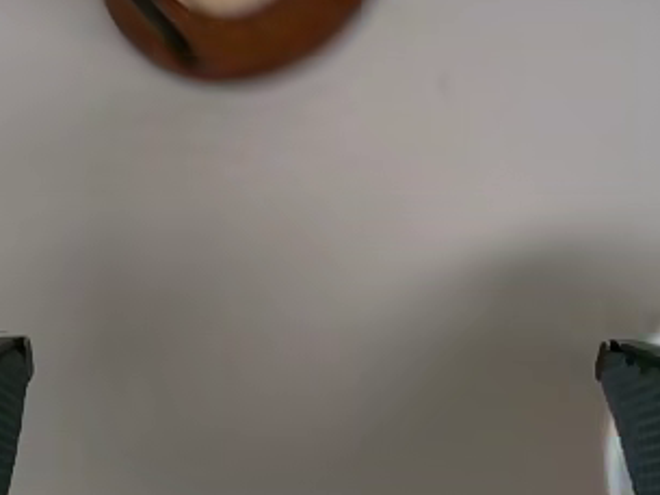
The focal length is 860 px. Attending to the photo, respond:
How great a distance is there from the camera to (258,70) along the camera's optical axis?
0.279 m

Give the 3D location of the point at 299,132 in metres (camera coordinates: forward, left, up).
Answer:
(0.283, 0.010, 0.037)

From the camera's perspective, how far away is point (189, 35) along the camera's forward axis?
0.925 ft

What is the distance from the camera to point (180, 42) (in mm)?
274

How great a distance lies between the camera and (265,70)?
0.279 metres

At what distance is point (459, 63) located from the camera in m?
0.277

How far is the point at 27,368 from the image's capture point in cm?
10.5

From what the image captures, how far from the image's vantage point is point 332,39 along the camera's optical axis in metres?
0.285

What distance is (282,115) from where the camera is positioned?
0.933 ft

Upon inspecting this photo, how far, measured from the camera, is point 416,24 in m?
0.281
